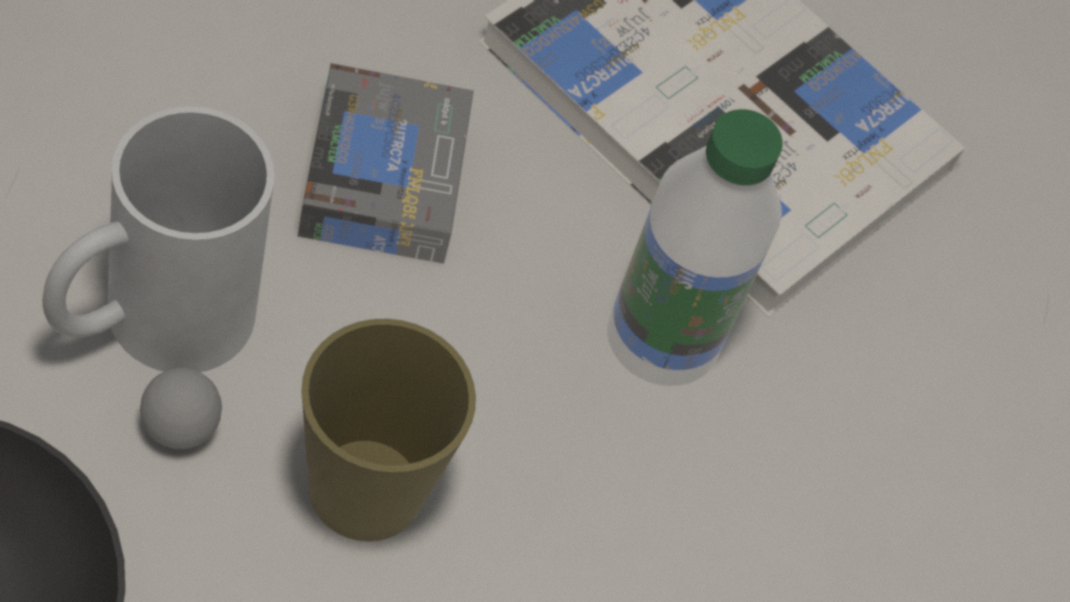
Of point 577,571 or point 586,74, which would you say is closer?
point 577,571

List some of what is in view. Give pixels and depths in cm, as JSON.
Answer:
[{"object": "bottle", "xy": [698, 253], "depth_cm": 99.3}, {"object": "box", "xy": [386, 163], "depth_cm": 109.1}]

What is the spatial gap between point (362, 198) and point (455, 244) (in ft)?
0.180

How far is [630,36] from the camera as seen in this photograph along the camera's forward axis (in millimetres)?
1165

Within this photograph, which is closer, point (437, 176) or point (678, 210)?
point (678, 210)

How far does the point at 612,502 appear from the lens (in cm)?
105.0

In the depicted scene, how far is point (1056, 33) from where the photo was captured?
124.3 cm

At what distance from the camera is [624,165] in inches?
44.85

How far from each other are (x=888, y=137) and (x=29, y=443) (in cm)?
45.1

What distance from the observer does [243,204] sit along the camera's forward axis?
102.6 cm

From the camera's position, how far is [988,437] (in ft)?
3.616

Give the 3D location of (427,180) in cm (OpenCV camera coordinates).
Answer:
(-5.0, -5.6, 109.0)

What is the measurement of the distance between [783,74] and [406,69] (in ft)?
0.619

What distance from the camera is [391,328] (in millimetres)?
978

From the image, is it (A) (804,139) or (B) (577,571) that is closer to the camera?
(B) (577,571)

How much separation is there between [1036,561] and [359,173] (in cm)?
36.0

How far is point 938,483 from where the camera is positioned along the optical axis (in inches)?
42.67

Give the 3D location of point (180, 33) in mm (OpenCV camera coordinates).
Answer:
(-174, -132, 1145)
